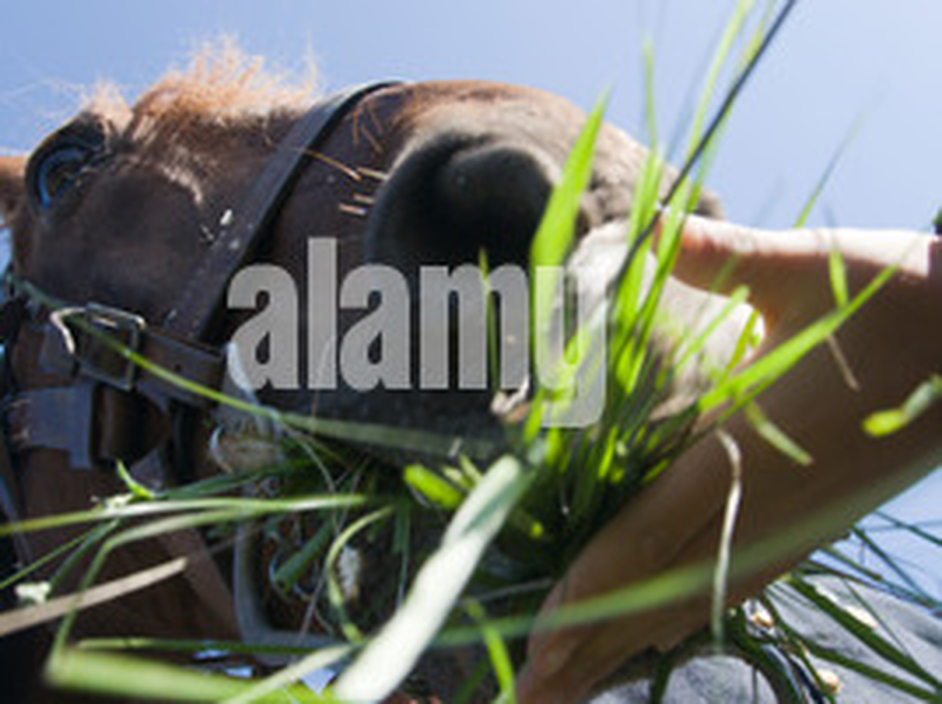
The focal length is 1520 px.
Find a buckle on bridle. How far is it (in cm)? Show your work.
Position in the image: (96, 344)
Edge pixels: (50, 330), (138, 352)
Span in the image = sqrt((138 - 50)**2 + (352 - 330)**2) = 91 px
True span ~ 3.8 cm
Depth = focal length * true span / span in the image = 1520 * 3.8 / 91 = 63.5 cm
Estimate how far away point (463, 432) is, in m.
0.45
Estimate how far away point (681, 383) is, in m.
0.44
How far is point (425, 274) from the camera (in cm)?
46.2
